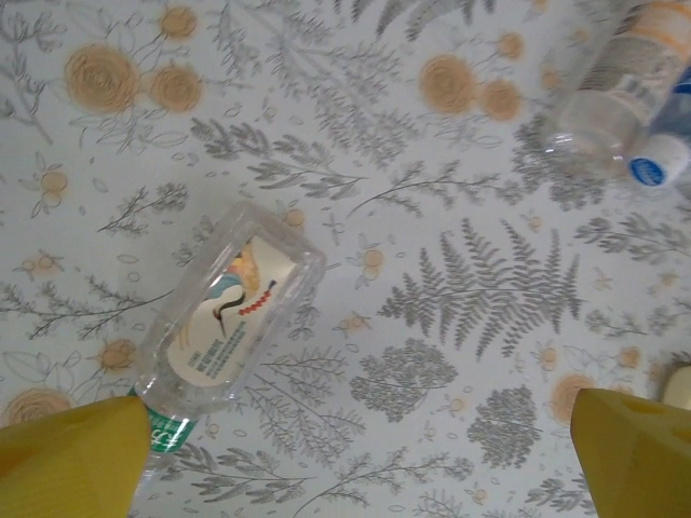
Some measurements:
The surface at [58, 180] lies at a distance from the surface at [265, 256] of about 13.7 cm.
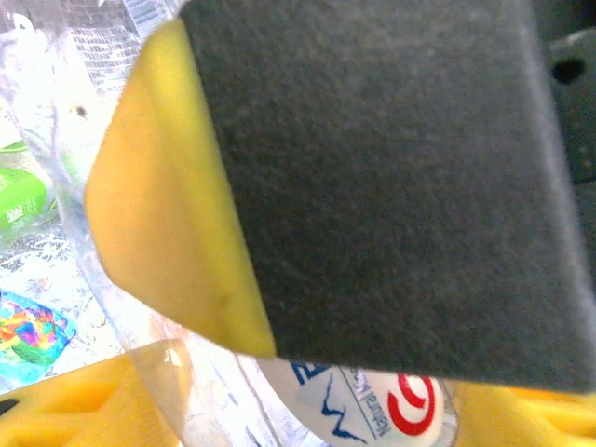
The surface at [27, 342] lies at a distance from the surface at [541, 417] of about 26.1 cm.
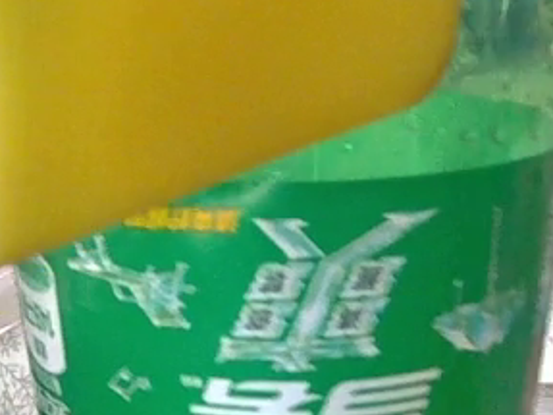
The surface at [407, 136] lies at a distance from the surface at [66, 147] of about 3.1 cm.
